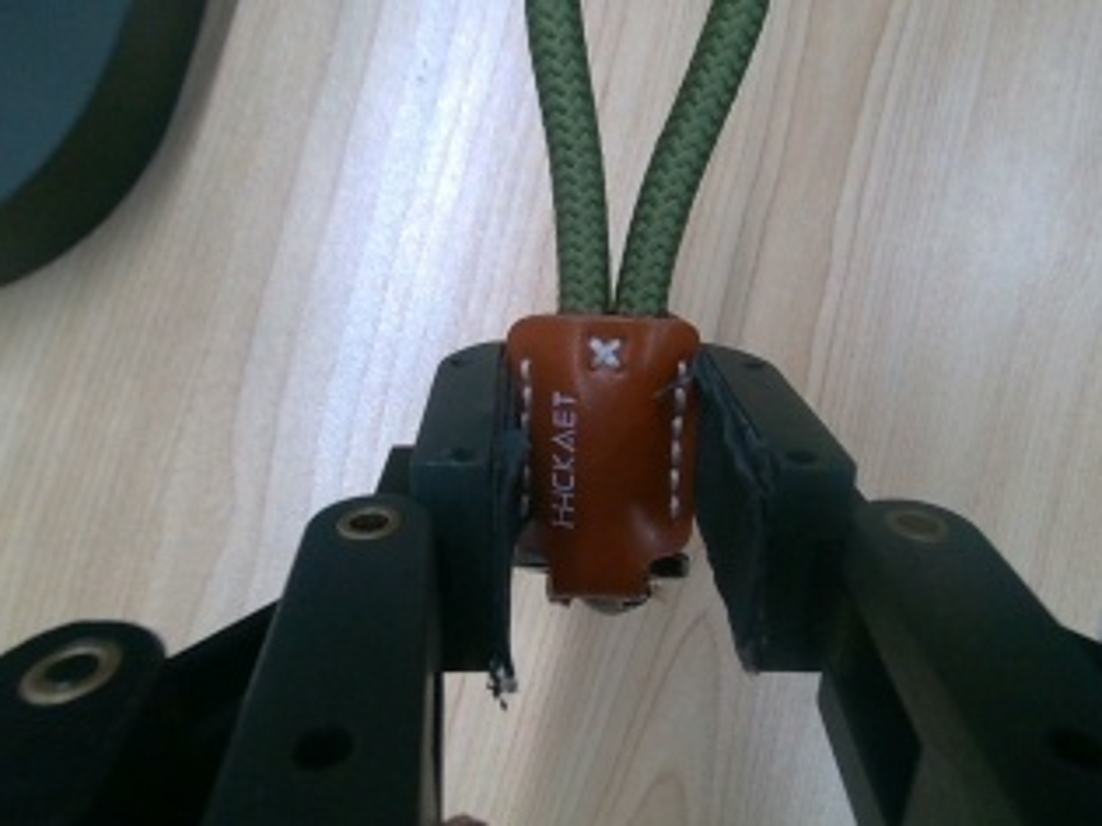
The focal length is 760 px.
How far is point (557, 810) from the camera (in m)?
0.193
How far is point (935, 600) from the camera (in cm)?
6.6
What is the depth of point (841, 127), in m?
0.203
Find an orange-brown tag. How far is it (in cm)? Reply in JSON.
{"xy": [599, 369], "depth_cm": 9.4}
